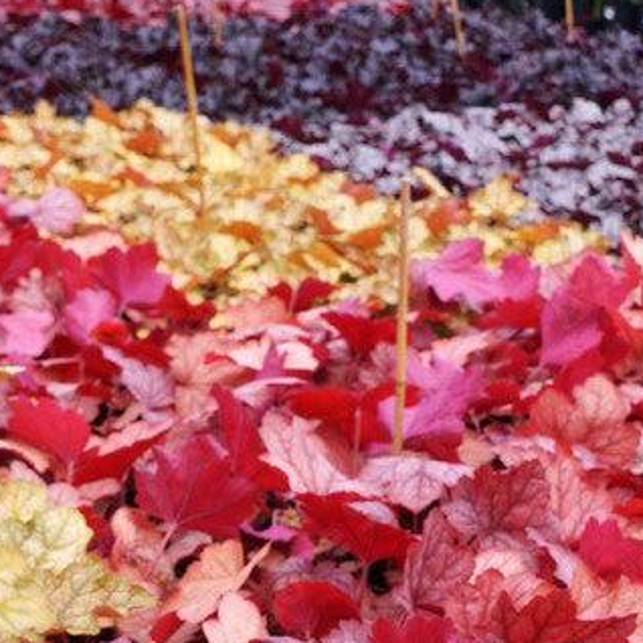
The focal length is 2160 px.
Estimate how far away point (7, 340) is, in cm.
184.8
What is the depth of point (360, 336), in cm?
180.9
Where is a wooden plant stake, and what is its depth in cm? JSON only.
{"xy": [403, 310], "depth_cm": 147.9}
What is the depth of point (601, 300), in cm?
187.3
